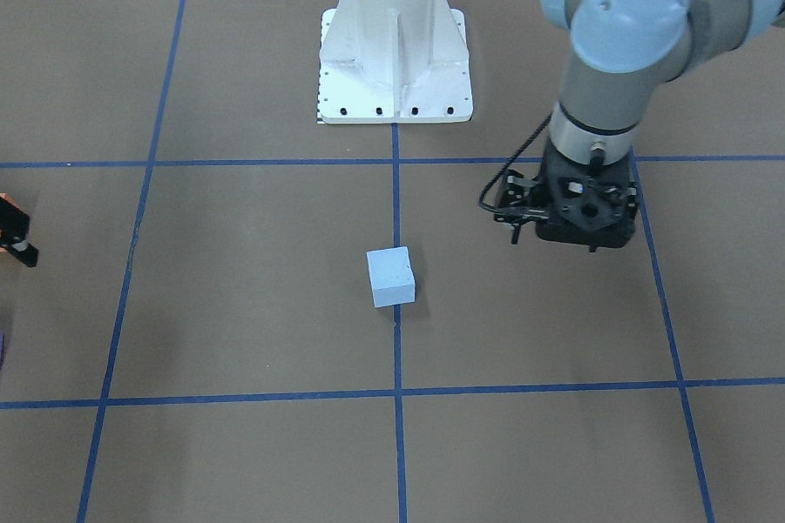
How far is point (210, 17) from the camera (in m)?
1.118
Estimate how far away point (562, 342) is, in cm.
88.1
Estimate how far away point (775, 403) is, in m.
0.851
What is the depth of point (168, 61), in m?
1.065
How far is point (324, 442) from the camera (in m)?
0.804
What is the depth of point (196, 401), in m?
0.816
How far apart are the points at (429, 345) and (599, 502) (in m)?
0.309
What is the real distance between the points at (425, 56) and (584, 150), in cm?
60.6
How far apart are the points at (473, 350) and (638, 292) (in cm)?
27.1
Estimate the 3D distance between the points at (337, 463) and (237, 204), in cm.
44.2
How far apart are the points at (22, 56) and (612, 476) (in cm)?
119.8
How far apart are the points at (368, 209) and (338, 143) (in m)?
0.141
